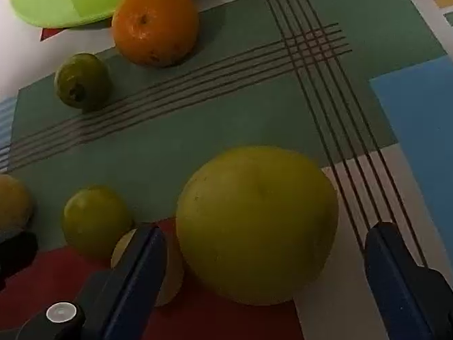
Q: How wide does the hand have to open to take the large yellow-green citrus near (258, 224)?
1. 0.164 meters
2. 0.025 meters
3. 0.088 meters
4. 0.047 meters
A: 4
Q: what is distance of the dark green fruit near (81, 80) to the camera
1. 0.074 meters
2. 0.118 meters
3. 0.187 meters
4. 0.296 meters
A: 3
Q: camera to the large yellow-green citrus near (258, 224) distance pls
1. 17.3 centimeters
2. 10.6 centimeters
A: 2
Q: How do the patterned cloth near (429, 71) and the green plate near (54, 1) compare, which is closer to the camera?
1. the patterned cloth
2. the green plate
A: 1
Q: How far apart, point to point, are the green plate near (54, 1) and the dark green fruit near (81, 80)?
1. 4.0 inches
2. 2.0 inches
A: 1
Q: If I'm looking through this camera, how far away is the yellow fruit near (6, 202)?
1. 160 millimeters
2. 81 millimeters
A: 1
